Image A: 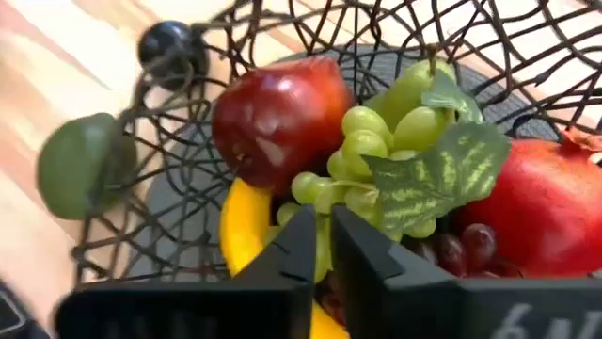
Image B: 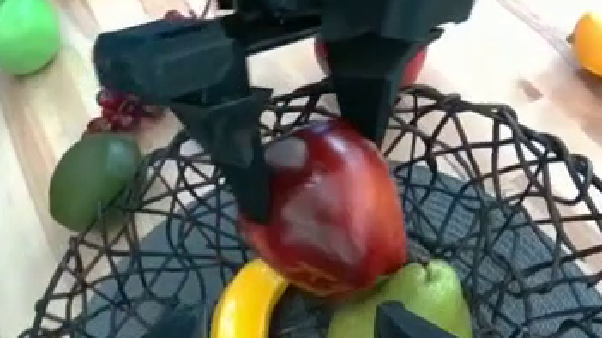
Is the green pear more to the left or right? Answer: right
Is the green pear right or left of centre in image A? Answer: left
